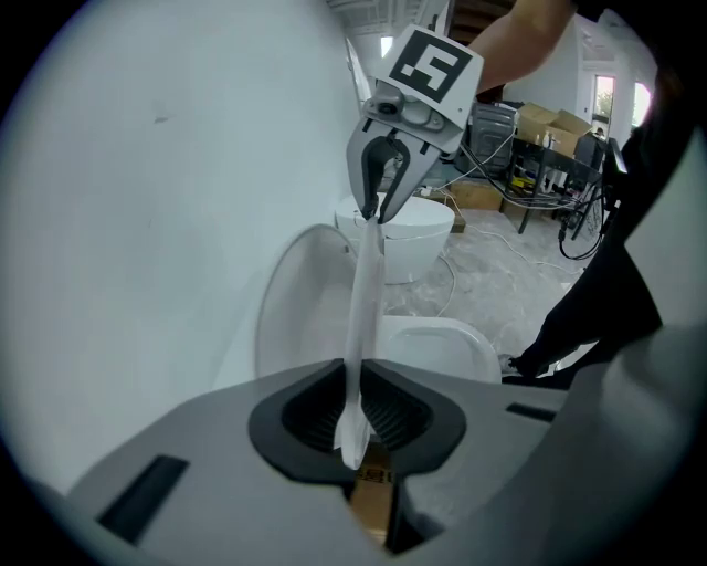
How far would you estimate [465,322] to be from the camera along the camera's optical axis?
33.45 inches

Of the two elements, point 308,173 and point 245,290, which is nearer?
point 245,290

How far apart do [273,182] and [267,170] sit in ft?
0.124

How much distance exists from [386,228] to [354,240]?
0.189 m

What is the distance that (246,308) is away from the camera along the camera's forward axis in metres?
0.344

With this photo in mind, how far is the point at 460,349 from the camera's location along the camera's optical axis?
19.09 inches

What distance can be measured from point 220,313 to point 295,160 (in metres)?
0.552

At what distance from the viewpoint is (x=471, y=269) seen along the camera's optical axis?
1.067 meters

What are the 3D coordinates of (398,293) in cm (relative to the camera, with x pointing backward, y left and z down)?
(-104.9, -28.7, 7.3)

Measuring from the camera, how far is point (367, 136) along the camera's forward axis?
0.149 meters

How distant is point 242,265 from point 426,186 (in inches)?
76.25

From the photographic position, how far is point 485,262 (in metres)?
1.079

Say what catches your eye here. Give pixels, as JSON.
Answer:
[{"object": "raised toilet seat", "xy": [304, 299]}]

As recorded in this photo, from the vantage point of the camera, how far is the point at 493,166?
1463 mm

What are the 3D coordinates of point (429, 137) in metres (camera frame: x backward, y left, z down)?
(-0.126, -0.075, -0.144)

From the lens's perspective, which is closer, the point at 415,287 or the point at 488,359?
the point at 488,359

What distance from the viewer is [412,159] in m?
0.144

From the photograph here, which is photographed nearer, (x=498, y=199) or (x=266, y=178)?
(x=266, y=178)
